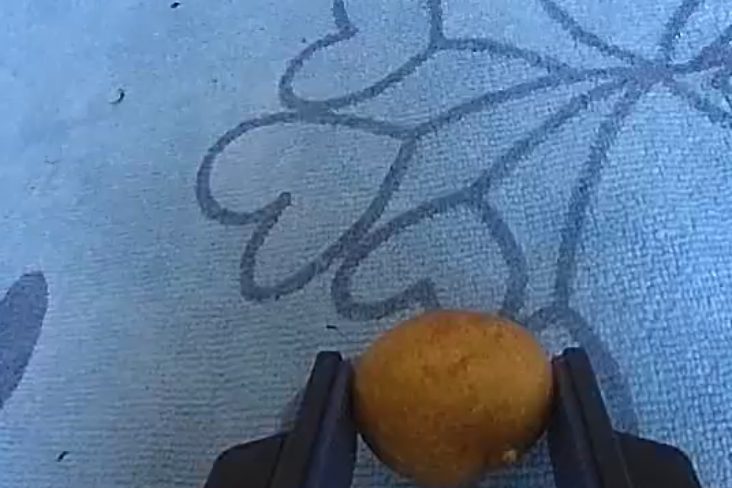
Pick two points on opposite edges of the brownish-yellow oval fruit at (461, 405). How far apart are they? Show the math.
Actual size ~ 2.5 cm
Opposite edges: (414, 318), (496, 471)
Size in the image = sqrt((496 - 414)**2 + (471 - 318)**2) = 174 px
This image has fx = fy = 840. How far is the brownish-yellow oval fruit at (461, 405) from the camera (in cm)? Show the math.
Depth = focal length * actual size / size in the image = 840 * 2.5 / 174 = 12.1 cm
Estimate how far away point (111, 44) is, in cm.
23.6
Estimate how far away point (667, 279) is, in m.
0.145
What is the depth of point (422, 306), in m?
0.154
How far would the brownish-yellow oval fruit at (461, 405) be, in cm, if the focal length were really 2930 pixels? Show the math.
Depth = focal length * actual size / size in the image = 2930 * 2.5 / 174 = 42.1 cm
